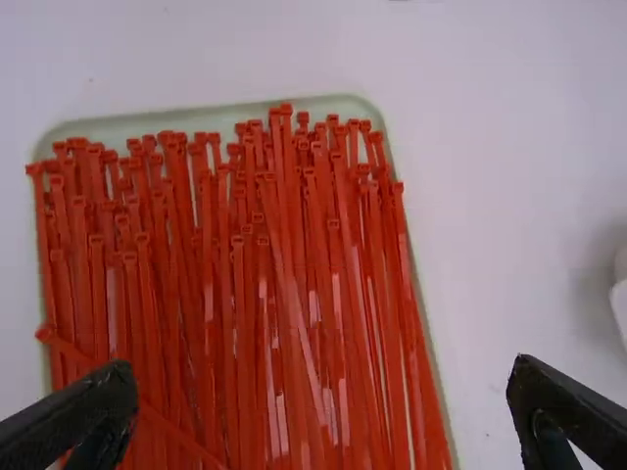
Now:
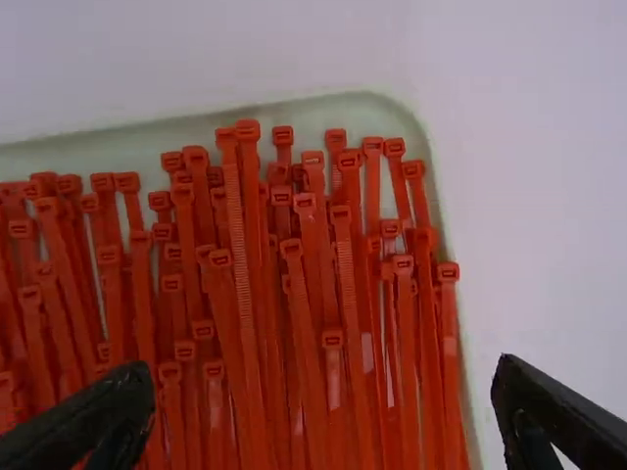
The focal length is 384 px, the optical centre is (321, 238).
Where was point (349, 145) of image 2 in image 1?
[340, 123]
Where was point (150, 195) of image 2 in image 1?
[227, 146]
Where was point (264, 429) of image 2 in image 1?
[292, 278]
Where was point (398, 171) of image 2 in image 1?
[367, 138]
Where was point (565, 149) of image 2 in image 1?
[463, 131]
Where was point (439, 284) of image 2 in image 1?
[393, 194]
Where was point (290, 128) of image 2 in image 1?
[307, 113]
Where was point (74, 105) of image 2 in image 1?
[185, 98]
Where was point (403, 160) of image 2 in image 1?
[370, 131]
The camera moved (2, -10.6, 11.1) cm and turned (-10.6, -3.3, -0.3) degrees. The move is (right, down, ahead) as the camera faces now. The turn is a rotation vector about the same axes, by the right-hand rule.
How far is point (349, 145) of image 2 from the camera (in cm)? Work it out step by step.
Same point in image 1: (340, 123)
Lens distortion: small
With the camera's turn undone = (340, 123) rotated by (10.6, 3.3, 0.3) degrees = (366, 39)
Shift in y = 39 - 145 = -106 px
Pixels from centre = 39 - 238 = -199 px
Depth = (focal length * move down - pixels from centre * move ahead) / shift = (384 * (-10.6) - (-199) * 11.1) / (-106) = (-4070.4 - (-2208.9)) / (-106) = -1861.5 / (-106) = 17.6 cm
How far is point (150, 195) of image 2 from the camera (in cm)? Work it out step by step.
Same point in image 1: (227, 146)
Lens distortion: small
With the camera's turn undone = (227, 146) rotated by (10.6, 3.3, 0.3) degrees = (246, 68)
Shift in y = 68 - 195 = -127 px
Pixels from centre = 68 - 238 = -170 px
Depth = (focal length * move down - pixels from centre * move ahead) / shift = (384 * (-10.6) - (-170) * 11.1) / (-127) = (-4070.4 - (-1887)) / (-127) = -2183.4 / (-127) = 17.2 cm
